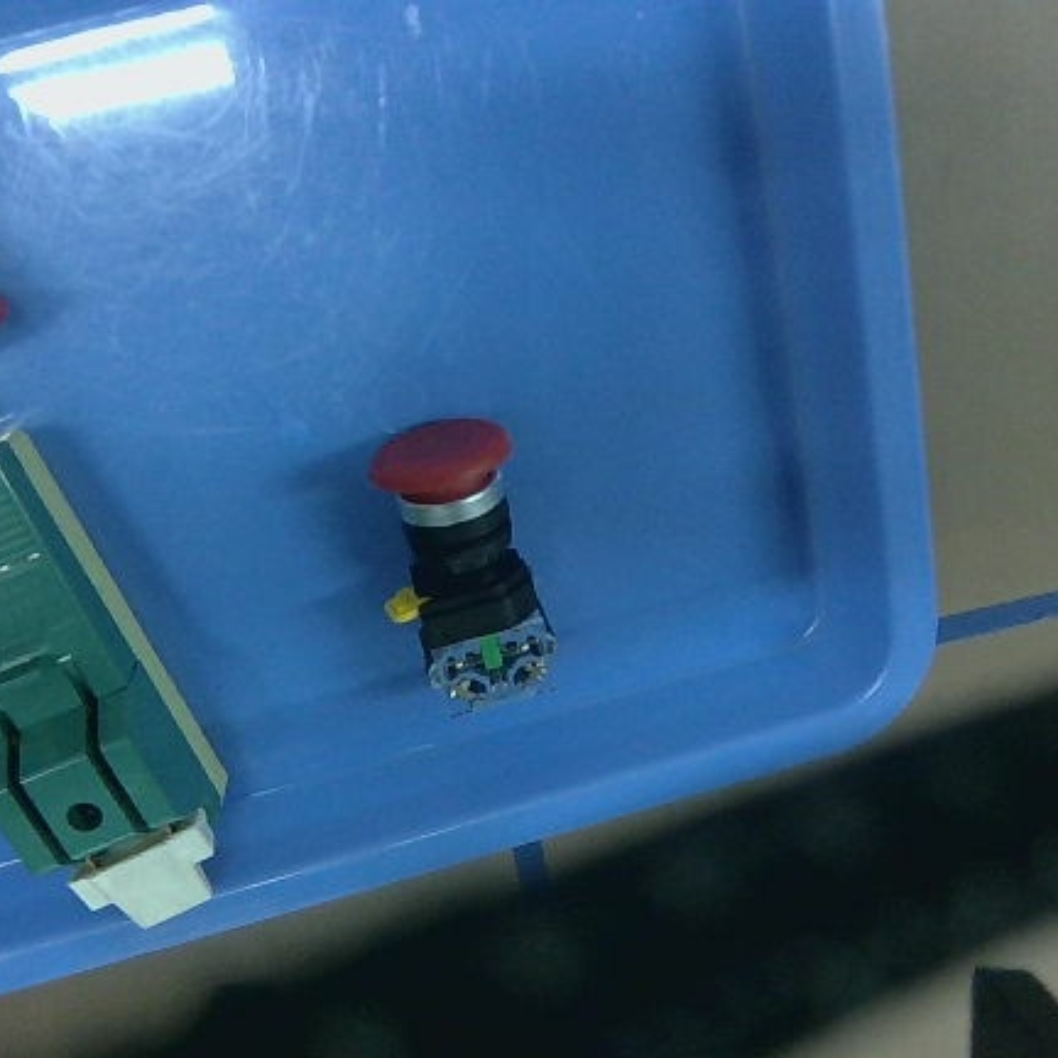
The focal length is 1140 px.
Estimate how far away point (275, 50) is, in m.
0.276
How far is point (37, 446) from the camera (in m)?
0.301
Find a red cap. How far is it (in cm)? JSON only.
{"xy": [434, 464], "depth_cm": 29.1}
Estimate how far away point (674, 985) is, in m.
0.415
